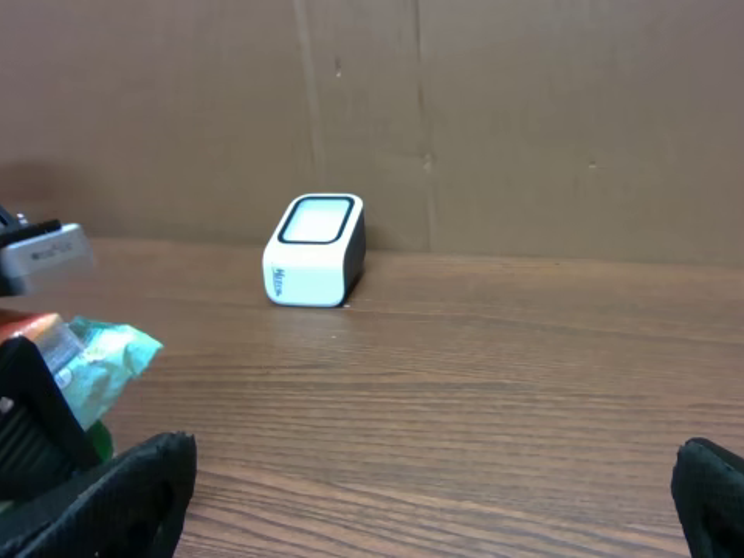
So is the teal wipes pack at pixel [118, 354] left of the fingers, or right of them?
Left, I think.
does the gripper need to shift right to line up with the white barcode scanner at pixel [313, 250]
No
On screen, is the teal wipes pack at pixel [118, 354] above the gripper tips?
Yes.
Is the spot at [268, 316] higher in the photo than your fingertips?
Yes.
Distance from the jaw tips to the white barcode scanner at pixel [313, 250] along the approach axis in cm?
40.5 centimetres more.
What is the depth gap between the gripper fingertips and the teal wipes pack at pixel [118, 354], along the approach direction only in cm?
Roughly 13.5 centimetres.
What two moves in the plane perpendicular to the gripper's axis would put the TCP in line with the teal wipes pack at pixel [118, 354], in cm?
The gripper should go 15.7 centimetres left and 6.5 centimetres down.
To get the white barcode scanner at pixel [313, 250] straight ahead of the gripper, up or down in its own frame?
Go down.
